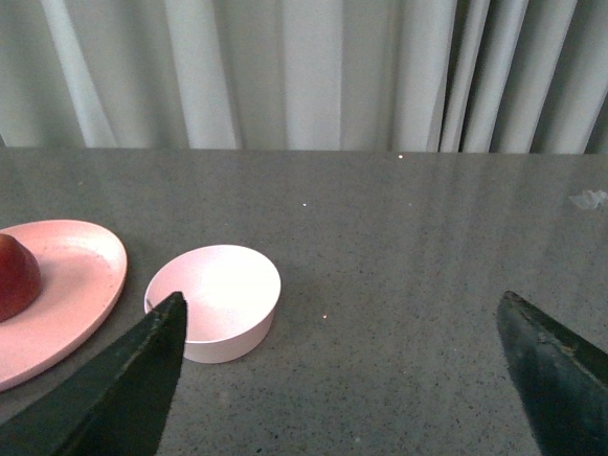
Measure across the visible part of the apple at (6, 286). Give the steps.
Physical size ≈ 8.1 cm
Edges: (6, 234), (6, 318)
Apparent size = 318 - 234 = 84 px
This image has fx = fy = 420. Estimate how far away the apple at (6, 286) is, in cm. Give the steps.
Depth = focal length * physical size / apparent size = 420 * 8.1 / 84 = 40.5 cm
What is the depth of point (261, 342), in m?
0.384
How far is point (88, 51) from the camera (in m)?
0.640
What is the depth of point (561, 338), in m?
0.079
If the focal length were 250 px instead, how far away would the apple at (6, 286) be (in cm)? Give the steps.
Depth = focal length * physical size / apparent size = 250 * 8.1 / 84 = 24.1 cm
